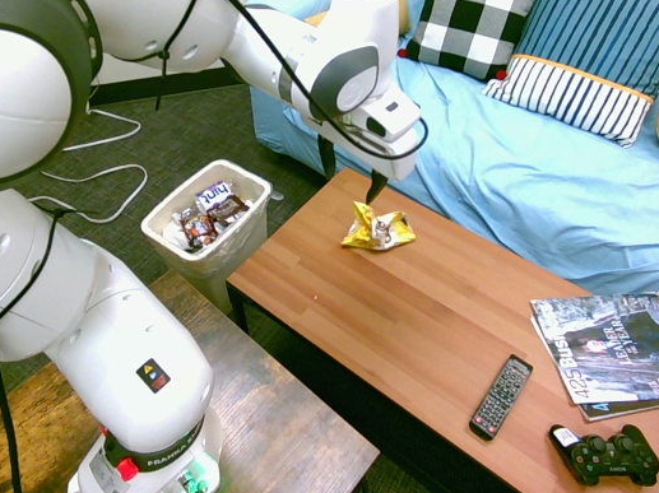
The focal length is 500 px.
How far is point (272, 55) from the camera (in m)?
0.572
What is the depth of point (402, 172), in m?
0.697
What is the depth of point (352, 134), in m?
0.727
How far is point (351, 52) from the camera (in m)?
0.551
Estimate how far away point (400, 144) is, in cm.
66.8
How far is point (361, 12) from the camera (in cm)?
55.9
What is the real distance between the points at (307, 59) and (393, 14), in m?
0.123
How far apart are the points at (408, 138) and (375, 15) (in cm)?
17.7
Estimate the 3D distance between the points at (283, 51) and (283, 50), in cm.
0.2
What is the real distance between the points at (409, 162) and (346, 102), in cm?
17.2
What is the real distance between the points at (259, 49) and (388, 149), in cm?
22.6
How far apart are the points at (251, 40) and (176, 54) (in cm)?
23.5
